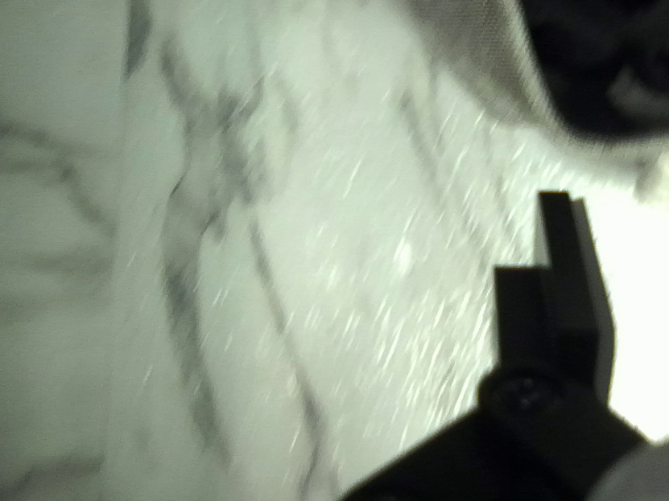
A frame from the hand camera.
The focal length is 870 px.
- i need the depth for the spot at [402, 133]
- 42.2 cm
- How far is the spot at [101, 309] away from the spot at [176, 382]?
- 5.0 cm
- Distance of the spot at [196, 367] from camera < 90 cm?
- yes
